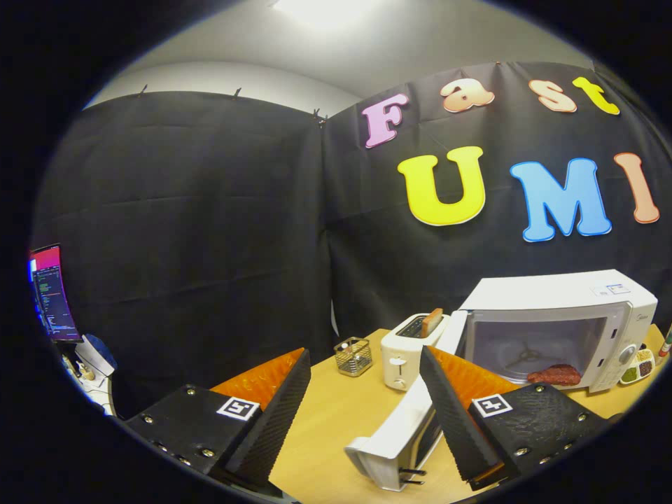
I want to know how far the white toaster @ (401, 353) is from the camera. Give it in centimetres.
approx. 40.0 cm
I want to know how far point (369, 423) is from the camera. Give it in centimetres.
approx. 33.3 cm
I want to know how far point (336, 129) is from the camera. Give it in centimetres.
approx. 106.5 cm
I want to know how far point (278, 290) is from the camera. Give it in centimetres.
approx. 88.3 cm
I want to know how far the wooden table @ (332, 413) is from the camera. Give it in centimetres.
approx. 38.7 cm
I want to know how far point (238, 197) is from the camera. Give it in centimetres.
approx. 81.2 cm
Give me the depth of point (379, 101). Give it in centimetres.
approx. 89.2 cm
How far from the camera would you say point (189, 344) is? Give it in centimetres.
approx. 62.9 cm
